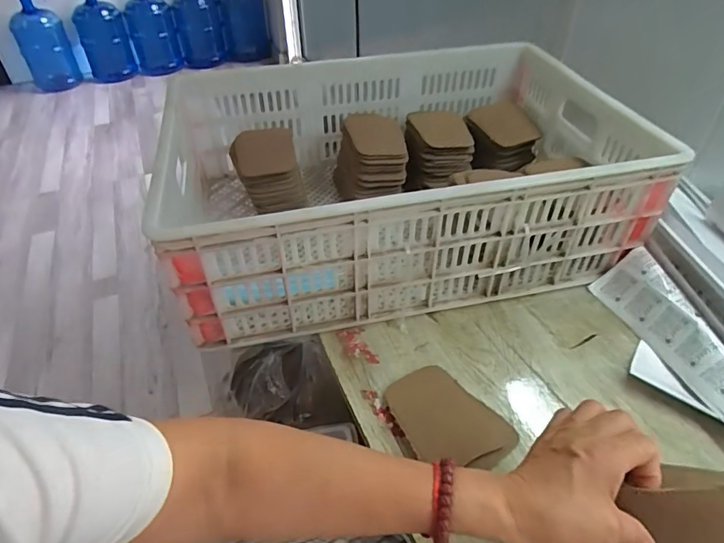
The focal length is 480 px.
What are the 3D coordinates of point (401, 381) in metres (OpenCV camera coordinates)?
(0.044, 0.125, 0.542)

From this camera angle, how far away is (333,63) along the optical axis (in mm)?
792

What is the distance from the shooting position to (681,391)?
52.0 centimetres

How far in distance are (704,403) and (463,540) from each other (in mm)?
298

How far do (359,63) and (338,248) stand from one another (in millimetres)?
420

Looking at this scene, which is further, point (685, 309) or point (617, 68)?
point (617, 68)

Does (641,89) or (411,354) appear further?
(641,89)

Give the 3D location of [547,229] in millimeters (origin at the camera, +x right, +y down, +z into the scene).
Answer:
(222, -50, 580)

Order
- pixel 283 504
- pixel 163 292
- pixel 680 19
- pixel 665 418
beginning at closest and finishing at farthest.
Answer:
pixel 283 504 → pixel 665 418 → pixel 680 19 → pixel 163 292

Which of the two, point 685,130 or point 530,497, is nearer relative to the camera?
point 530,497

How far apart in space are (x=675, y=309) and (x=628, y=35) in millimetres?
764

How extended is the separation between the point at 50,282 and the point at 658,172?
6.379 feet

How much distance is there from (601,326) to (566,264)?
0.089 meters

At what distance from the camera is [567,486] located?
0.310 meters

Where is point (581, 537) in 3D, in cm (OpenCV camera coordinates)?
(14.0, 17.0, 30.8)

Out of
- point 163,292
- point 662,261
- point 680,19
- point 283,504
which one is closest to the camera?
point 283,504

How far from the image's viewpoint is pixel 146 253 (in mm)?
1799

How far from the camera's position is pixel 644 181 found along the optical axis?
561 millimetres

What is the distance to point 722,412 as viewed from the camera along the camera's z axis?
0.493m

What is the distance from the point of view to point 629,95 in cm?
114.9

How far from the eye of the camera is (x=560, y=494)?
0.309 m

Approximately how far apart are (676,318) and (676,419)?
0.398 feet

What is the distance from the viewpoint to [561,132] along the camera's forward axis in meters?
0.804
